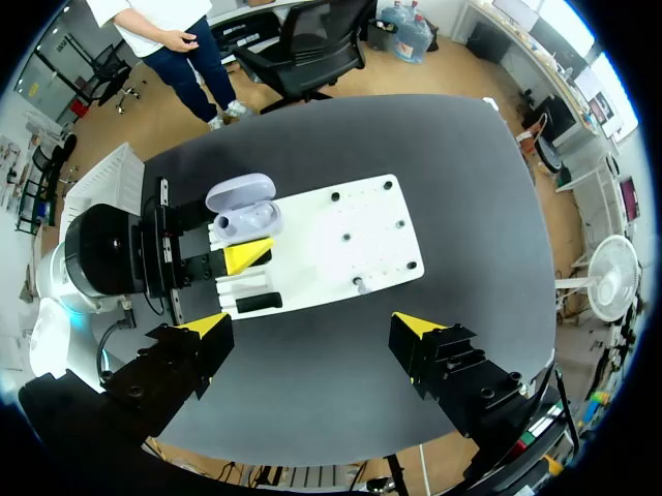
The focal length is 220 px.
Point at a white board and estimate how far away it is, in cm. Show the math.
Position in the image: (316, 264)
Edges: (301, 193), (326, 303)
Apparent span = sqrt((326 - 301)**2 + (303 - 193)**2) = 113 px
Real span ~ 15.9 cm
Depth = focal length * real span / apparent span = 220 * 15.9 / 113 = 31.0 cm
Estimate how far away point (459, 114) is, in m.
0.336
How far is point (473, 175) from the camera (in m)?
0.313
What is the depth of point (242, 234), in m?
0.143
